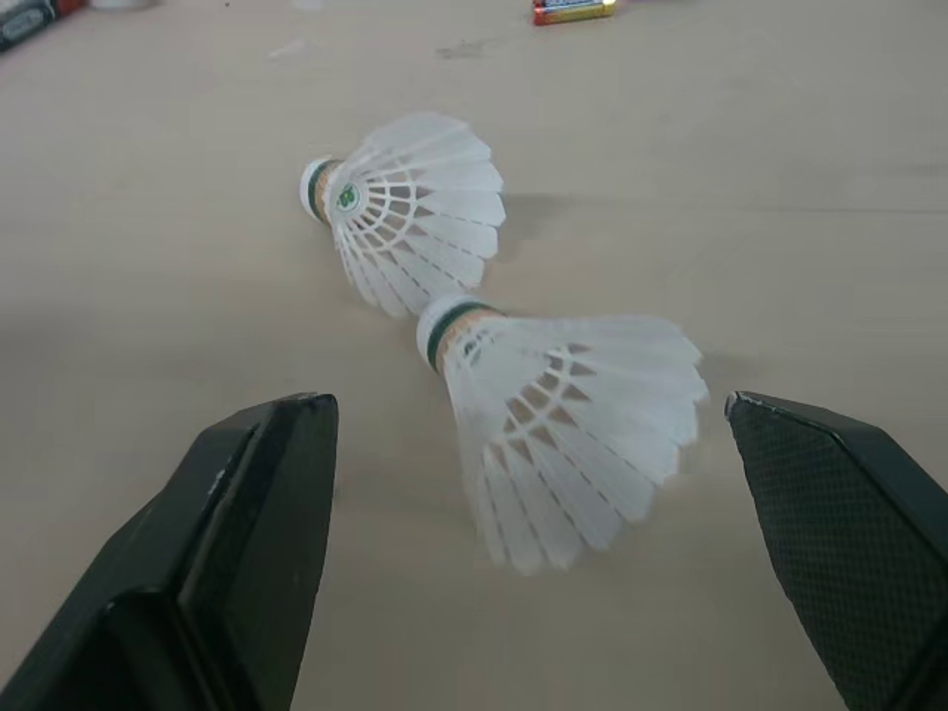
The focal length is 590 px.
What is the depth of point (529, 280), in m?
0.210
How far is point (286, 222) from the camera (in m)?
0.243
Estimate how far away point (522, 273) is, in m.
0.212
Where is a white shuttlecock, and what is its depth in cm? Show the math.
Position in the image: (412, 208)
Edges: (340, 251), (496, 173)
Apparent size = sqrt((496 - 340)**2 + (251 - 173)**2) = 174 px
Real size ~ 6.5 cm
Depth = focal length * real size / apparent size = 590 * 6.5 / 174 = 22.0 cm
